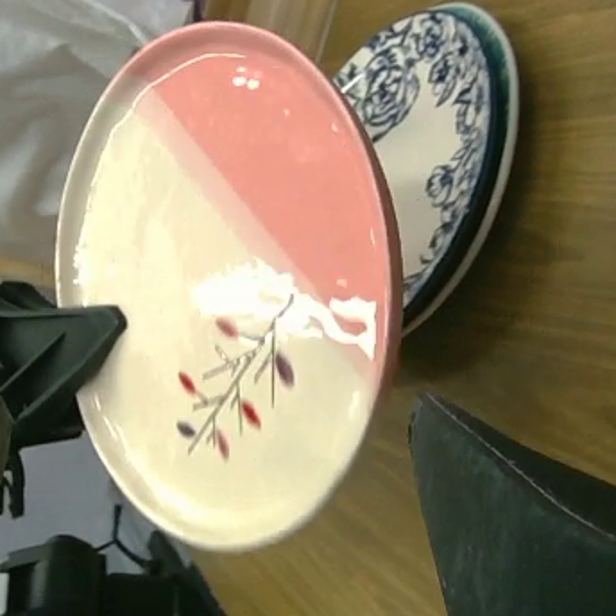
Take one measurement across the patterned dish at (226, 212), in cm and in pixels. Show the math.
Actual span ≈ 19.5 cm
Edges: (228, 24), (228, 548)
Apparent span = 548 − 24 = 524 px
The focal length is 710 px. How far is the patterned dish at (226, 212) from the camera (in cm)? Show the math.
Distance from the camera = focal length × actual span / apparent span = 710 × 19.5 / 524 = 26.4 cm
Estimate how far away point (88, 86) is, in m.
0.530
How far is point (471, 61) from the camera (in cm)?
36.8
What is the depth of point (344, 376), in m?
0.225
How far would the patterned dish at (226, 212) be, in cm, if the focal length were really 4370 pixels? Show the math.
Distance from the camera = focal length × actual span / apparent span = 4370 × 19.5 / 524 = 162.6 cm
